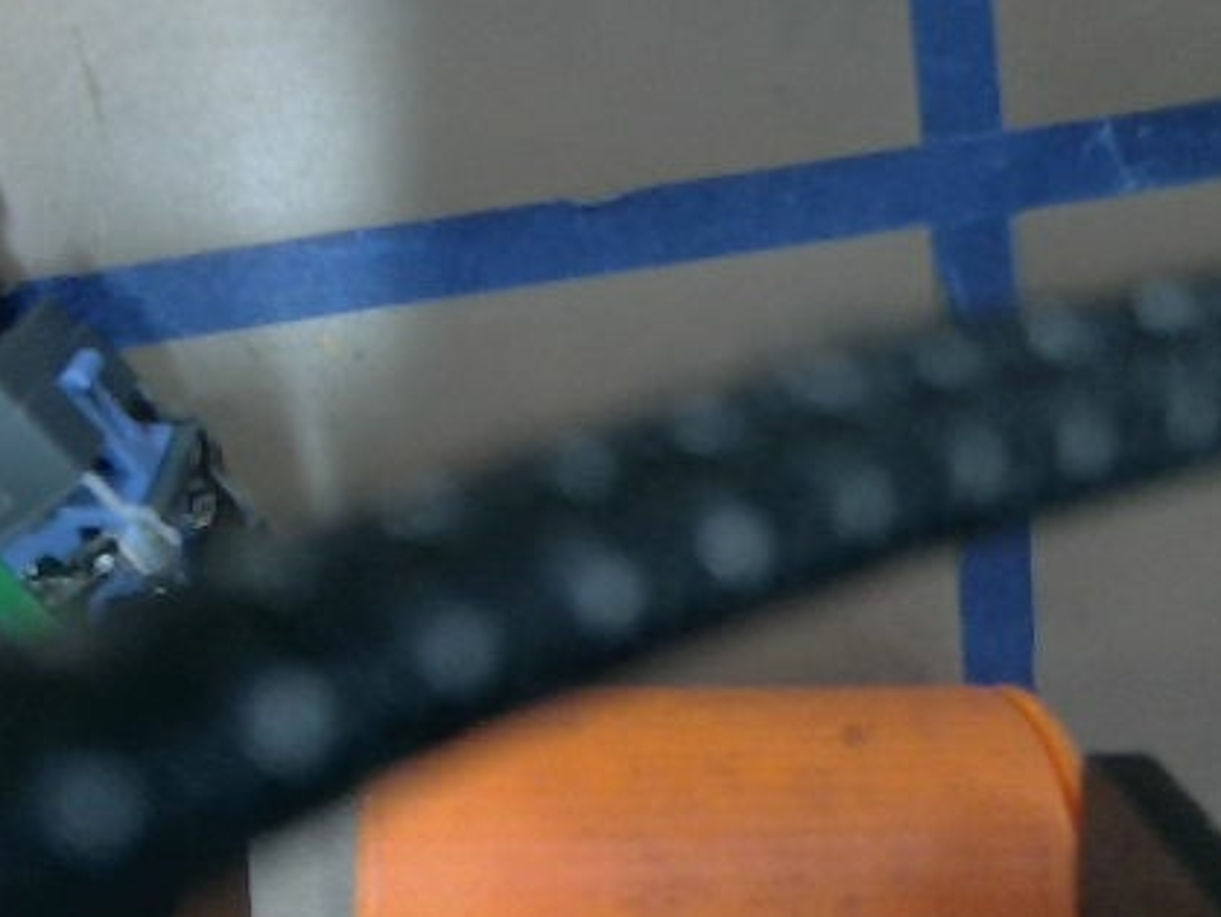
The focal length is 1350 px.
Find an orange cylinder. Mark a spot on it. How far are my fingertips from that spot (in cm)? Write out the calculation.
Where the fingertips would meet: pixel (647, 791), depth: about 16.0 cm
Orange cylinder: pixel (614, 842), depth: about 14.0 cm
Forward = object depth - fingertip depth = 14.0 - 16.0 = -2.0 cm
Right of the fingertips: about -0.5 cm
Down from the fingertips: about -0.2 cm
Straight-line distance = sqrt(forward^2 + right^2 + down^2) = sqrt((-2.0)^2 + (-0.5)^2 + (-0.2)^2) = 2.1 cm
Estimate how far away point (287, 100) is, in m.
0.158
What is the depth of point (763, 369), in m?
0.169
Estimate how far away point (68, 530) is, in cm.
13.9
